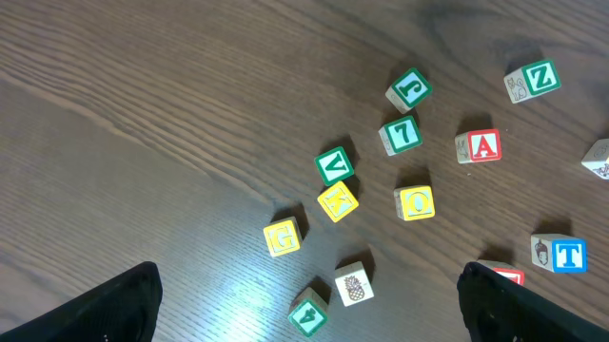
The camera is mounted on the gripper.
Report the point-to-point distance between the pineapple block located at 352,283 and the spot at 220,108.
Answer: 23.0 centimeters
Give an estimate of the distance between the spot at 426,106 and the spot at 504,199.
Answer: 12.5 centimeters
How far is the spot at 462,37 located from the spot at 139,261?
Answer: 42.8 centimeters
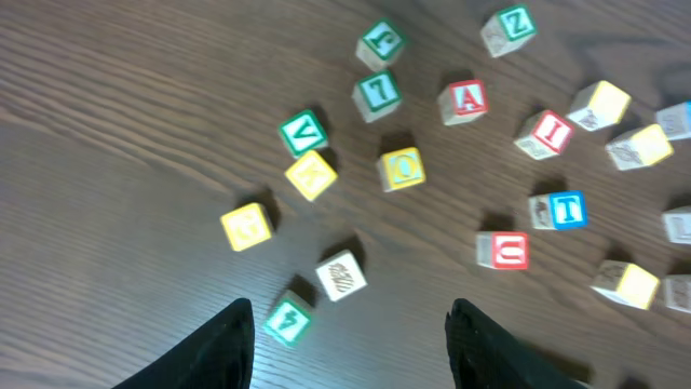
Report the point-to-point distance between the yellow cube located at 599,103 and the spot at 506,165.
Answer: 9.4 centimeters
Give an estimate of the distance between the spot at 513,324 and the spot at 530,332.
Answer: 1.8 centimeters
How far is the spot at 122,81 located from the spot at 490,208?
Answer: 34.7 centimeters
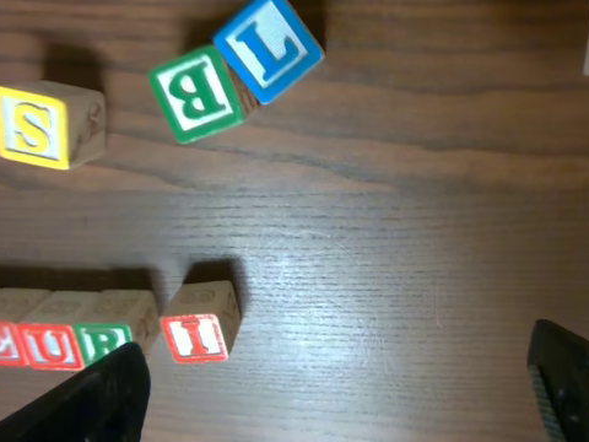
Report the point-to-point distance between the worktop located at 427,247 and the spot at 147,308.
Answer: 15.6 centimeters
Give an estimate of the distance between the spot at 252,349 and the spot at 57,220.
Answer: 12.9 centimeters
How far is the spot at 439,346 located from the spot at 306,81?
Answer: 16.5 centimeters
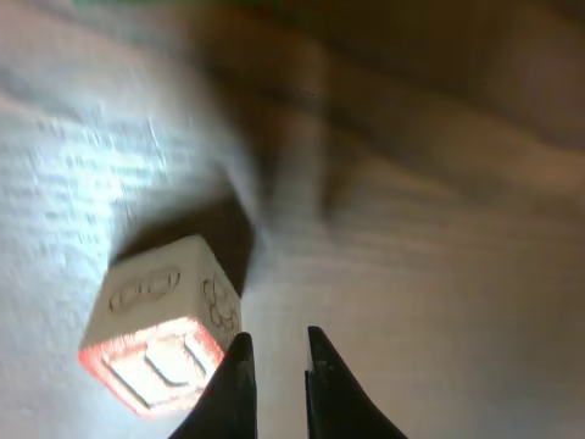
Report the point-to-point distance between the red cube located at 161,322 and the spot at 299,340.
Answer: 6.4 centimeters
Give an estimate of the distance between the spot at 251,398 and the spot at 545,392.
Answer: 16.5 centimeters
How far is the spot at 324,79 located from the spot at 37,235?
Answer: 8.4 centimeters
